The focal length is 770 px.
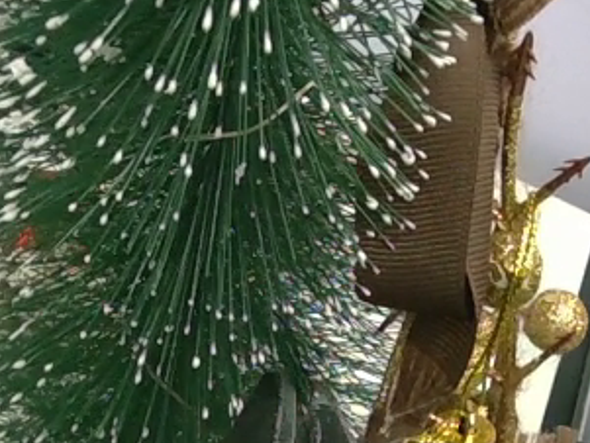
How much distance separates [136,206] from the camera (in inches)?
6.21

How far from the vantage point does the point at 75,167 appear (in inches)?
6.33

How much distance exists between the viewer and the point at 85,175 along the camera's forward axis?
0.527 ft

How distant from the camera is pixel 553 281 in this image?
0.681 m

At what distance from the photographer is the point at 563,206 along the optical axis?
31.38 inches
